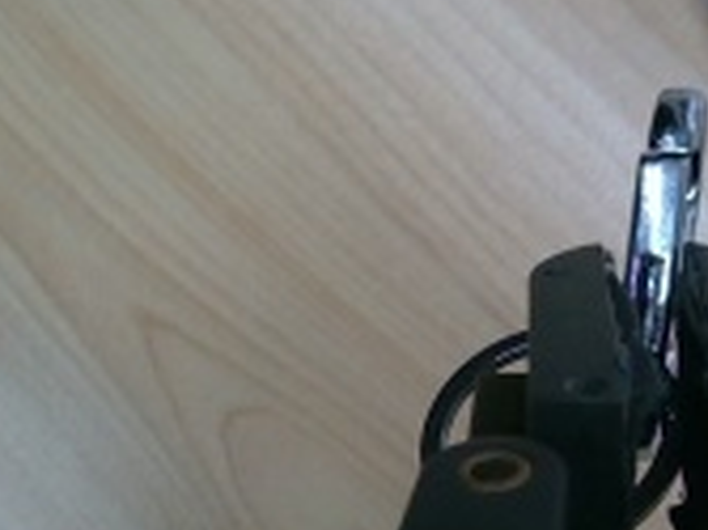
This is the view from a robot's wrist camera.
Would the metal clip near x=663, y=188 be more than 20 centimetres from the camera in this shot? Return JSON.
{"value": false}
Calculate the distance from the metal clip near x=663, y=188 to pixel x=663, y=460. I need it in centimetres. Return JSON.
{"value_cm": 3.1}
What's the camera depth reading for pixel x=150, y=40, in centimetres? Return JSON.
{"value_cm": 23.4}
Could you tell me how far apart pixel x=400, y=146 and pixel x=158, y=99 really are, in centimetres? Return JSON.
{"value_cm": 5.8}
